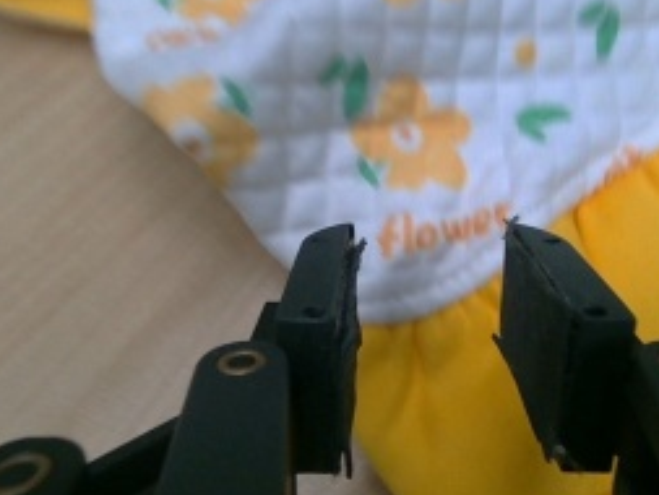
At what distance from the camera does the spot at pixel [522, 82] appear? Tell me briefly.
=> I'd say 127 millimeters.
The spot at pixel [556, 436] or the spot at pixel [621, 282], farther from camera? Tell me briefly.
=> It's the spot at pixel [621, 282].
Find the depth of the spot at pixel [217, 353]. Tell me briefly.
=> Close to 72 millimeters.
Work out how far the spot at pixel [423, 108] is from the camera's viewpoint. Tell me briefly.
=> Looks like 122 millimeters.
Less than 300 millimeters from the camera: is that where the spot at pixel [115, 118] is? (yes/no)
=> yes
